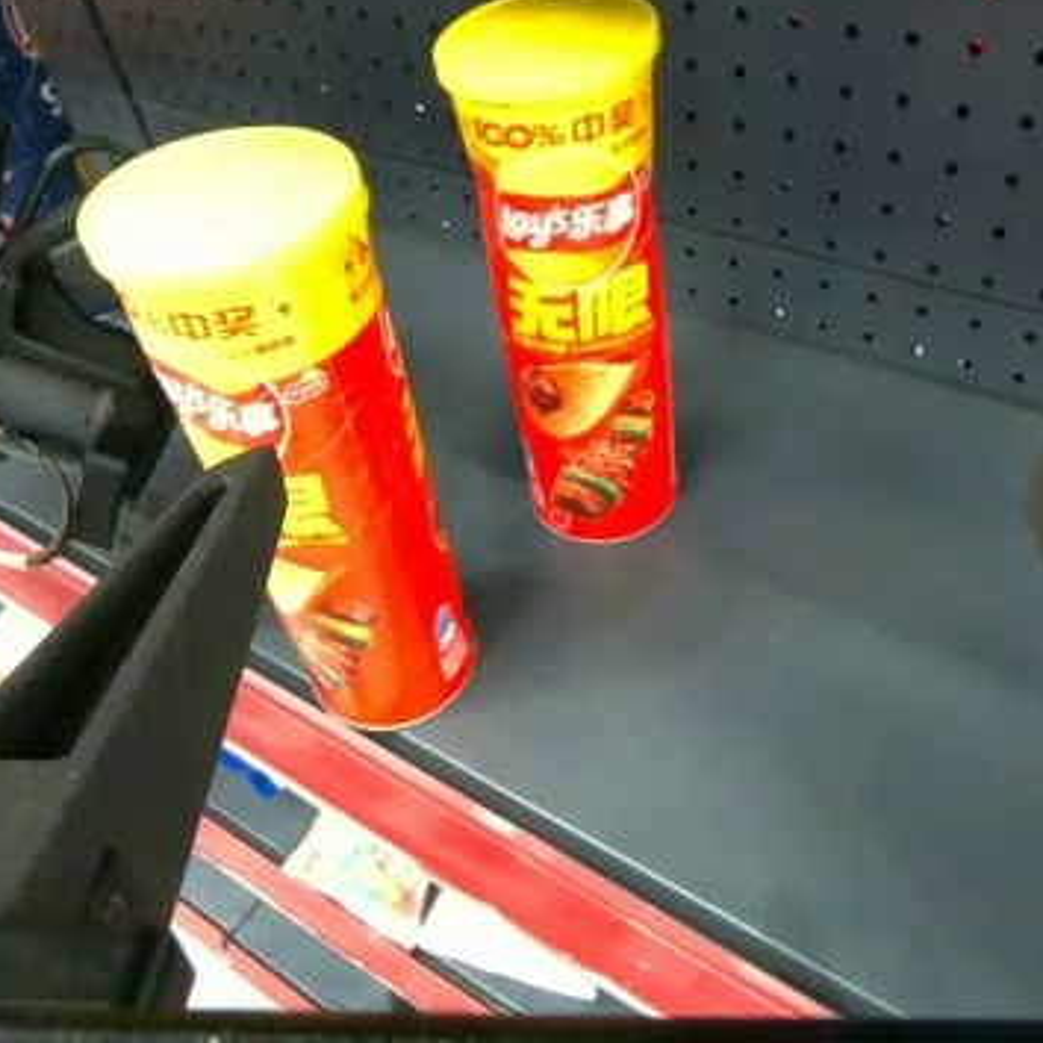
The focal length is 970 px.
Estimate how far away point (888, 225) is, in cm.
43.7
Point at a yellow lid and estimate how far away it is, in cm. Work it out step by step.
Position in the image: (558, 42)
Endpoints: (434, 58), (659, 30)
Apparent span = √((659 − 434)² + (58 − 30)²) = 227 px
True span ≈ 6.6 cm
Depth = focal length × true span ÷ apparent span = 970 × 6.6 ÷ 227 = 28.2 cm
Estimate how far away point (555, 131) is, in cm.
27.7
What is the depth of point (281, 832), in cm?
78.2
